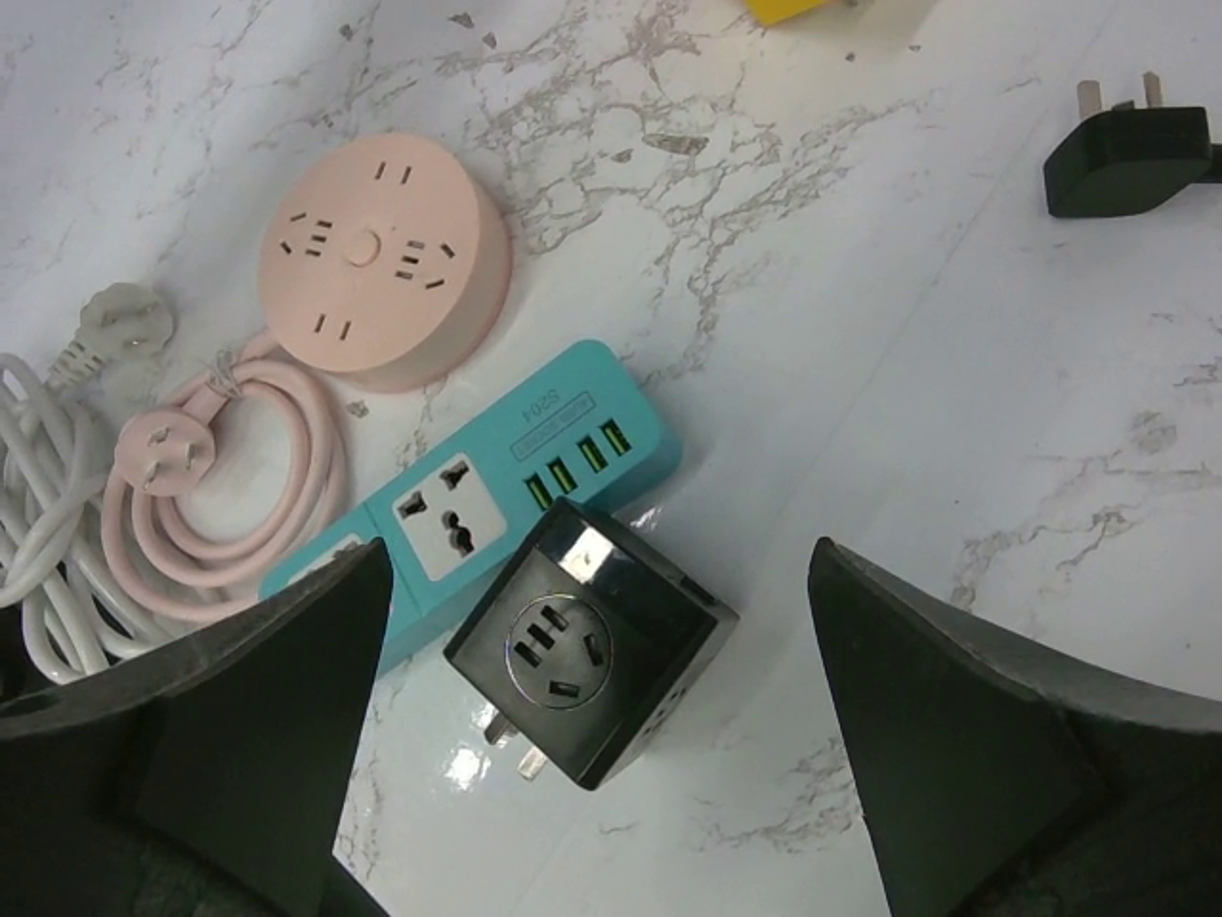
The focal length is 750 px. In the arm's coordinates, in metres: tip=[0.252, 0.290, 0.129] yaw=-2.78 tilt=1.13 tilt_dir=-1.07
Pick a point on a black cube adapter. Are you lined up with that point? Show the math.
Black cube adapter: at (592, 635)
Where the gripper would land, going straight down: (658, 586)
Offset right in the picture ≈ -0.019 m
Offset up in the picture ≈ -0.013 m
Picture right, in the arm's axes = (cos(yaw), sin(yaw)) = (cos(-2.78), sin(-2.78)) = (-0.935, -0.354)
Picture up, in the arm's axes = (-sin(yaw), cos(yaw)) = (0.354, -0.935)
Move = offset right × picture right + offset up × picture up = -0.019 × (-0.935, -0.354) + (-0.013) × (0.354, -0.935) = (0.013, 0.019) m
New position = tip + move = (0.252, 0.290) + (0.013, 0.019) = (0.265, 0.309) m
Distance to move = √(0.013² + 0.019²) = 0.023 m
Lined up (within 0.02 m)? 0.023 ≥ 0.02, so no
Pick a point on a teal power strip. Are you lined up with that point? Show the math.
Teal power strip: at (579, 434)
Where the gripper would land, going straight down: (658, 586)
Offset right in the picture ≈ -0.031 m
Offset up in the picture ≈ 0.053 m
Picture right, in the arm's axes = (cos(yaw), sin(yaw)) = (cos(-2.78), sin(-2.78)) = (-0.935, -0.354)
Picture up, in the arm's axes = (-sin(yaw), cos(yaw)) = (0.354, -0.935)
Move = offset right × picture right + offset up × picture up = -0.031 × (-0.935, -0.354) + 0.053 × (0.354, -0.935) = (0.048, -0.039) m
New position = tip + move = (0.252, 0.290) + (0.048, -0.039) = (0.300, 0.251) m
Distance to move = √(0.048² + (-0.039)²) = 0.062 m
Lined up (within 0.02 m)? 0.062 ≥ 0.02, so no
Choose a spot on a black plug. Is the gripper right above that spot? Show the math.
Black plug: at (1131, 157)
Where the gripper would land, going straight down: (658, 586)
Offset right in the picture ≈ 0.136 m
Offset up in the picture ≈ 0.117 m
Picture right, in the arm's axes = (cos(yaw), sin(yaw)) = (cos(-2.78), sin(-2.78)) = (-0.935, -0.354)
Picture up, in the arm's axes = (-sin(yaw), cos(yaw)) = (0.354, -0.935)
Move = offset right × picture right + offset up × picture up = 0.136 × (-0.935, -0.354) + 0.117 × (0.354, -0.935) = (-0.086, -0.158) m
New position = tip + move = (0.252, 0.290) + (-0.086, -0.158) = (0.166, 0.132) m
Distance to move = √((-0.086)² + (-0.158)²) = 0.180 m
Lined up (within 0.02 m)? 0.180 ≥ 0.02, so no
